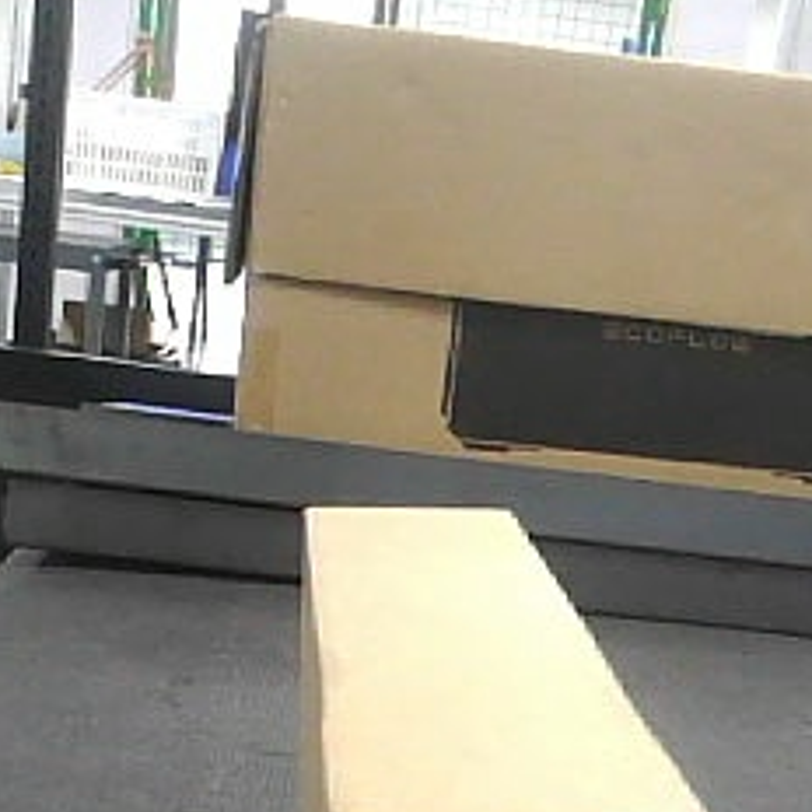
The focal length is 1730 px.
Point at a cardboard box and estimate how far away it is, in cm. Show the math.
Position in the image: (530, 253)
Edges: (655, 478), (703, 68)
Size in pixels = √((703 − 655)² + (478 − 68)²) = 413 px
Actual size ≈ 21.6 cm
Depth = focal length × actual size / size in pixels = 1730 × 21.6 / 413 = 90.5 cm
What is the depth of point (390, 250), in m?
0.923
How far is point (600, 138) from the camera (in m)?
0.908
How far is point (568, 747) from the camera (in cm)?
26.3
